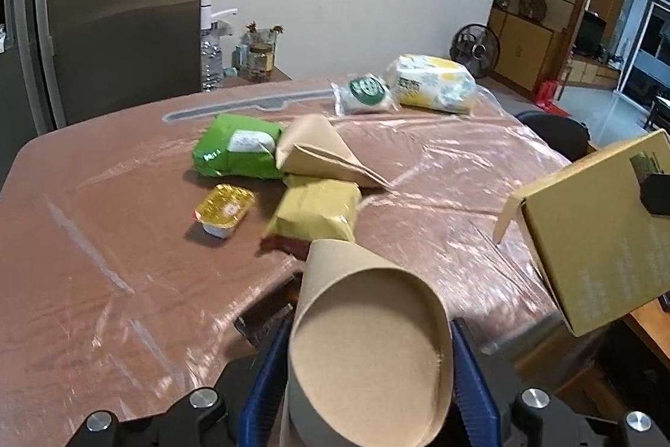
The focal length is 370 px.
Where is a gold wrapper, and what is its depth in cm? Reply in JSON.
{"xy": [317, 206], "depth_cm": 25.8}
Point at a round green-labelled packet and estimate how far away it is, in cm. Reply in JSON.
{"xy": [367, 90], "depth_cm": 42.3}
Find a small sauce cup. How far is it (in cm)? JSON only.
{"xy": [225, 209], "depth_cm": 25.8}
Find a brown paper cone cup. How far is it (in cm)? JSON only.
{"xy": [370, 360], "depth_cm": 7.9}
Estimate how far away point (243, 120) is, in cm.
31.2
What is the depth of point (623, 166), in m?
0.132
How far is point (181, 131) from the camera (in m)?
0.353
